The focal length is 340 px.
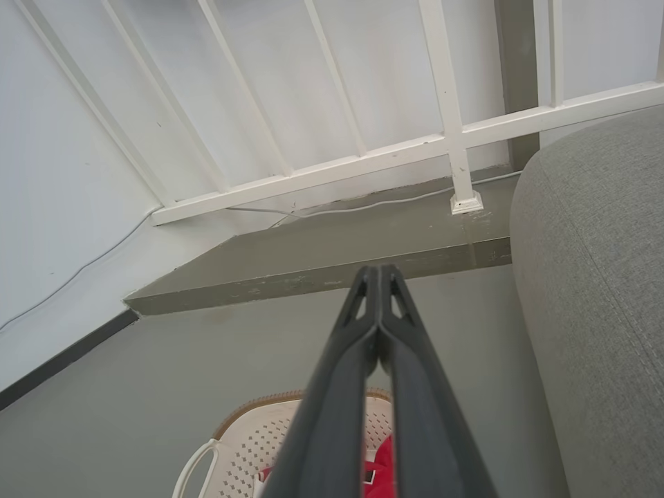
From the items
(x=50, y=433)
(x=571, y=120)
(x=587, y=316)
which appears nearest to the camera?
(x=587, y=316)

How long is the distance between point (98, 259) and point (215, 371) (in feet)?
1.61

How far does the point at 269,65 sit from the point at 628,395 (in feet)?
3.19

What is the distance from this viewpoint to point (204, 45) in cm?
89.3

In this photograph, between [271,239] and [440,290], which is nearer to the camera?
[440,290]

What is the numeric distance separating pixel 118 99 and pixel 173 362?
0.64 m

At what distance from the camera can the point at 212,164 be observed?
85.4 centimetres

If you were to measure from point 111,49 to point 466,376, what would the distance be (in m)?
1.02

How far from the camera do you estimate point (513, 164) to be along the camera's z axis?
81.5 centimetres

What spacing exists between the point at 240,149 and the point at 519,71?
77.6cm

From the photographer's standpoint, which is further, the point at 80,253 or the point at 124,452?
the point at 80,253

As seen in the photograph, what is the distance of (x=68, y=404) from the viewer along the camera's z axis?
2.795 feet

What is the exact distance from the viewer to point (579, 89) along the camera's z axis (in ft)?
2.34

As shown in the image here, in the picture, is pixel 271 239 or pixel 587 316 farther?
pixel 271 239

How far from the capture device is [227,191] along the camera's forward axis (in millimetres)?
891

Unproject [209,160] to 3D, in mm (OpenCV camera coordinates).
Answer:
(-291, -214, 845)

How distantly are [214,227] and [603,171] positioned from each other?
3.298 ft

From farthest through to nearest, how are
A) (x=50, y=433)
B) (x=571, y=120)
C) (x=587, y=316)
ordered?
(x=50, y=433) > (x=571, y=120) > (x=587, y=316)

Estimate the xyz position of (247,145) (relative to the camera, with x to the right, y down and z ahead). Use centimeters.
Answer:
(-24.8, -31.2, 104.1)

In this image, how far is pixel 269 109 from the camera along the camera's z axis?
958 mm

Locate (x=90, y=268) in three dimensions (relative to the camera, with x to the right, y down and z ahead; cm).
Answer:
(-64.2, 5.3, 95.3)

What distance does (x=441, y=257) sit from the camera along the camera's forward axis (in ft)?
2.25

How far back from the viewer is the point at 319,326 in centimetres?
73.2
